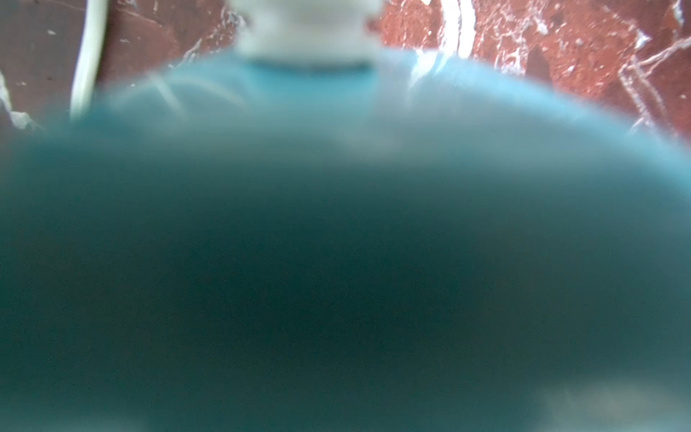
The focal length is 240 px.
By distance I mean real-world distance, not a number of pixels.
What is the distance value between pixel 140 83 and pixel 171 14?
4.0 cm

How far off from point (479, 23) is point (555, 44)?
39 mm

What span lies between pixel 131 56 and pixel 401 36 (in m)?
0.150

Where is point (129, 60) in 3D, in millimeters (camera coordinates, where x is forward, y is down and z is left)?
(136, -81, 121)

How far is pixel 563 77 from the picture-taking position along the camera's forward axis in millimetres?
124

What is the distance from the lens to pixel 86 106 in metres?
0.137

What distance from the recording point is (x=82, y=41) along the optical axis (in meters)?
0.137

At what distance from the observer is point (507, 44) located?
0.408 feet

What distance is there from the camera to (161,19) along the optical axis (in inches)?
5.26

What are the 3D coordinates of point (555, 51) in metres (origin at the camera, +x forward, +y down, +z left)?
(0.123, -0.078, -0.107)

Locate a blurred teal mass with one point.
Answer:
(337, 224)

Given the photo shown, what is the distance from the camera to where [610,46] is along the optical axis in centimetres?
12.2

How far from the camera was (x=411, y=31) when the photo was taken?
0.416ft

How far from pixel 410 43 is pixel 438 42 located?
0.015 metres

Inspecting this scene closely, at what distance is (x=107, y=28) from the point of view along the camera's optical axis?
13.5cm
